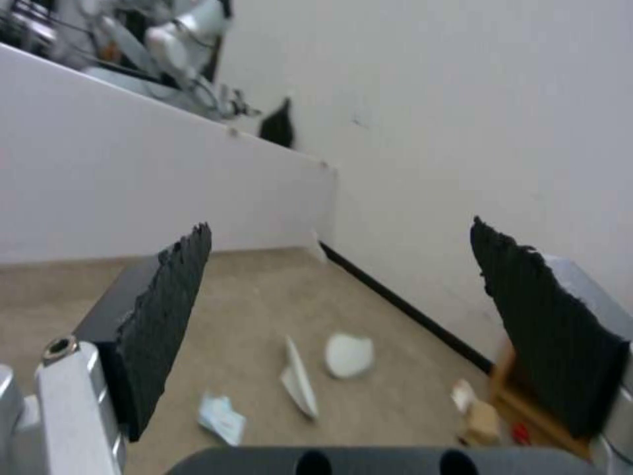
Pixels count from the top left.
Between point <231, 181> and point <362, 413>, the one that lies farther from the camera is point <231, 181>.
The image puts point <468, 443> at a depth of 1.01 metres.
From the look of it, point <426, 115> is 1.72 metres from the camera.
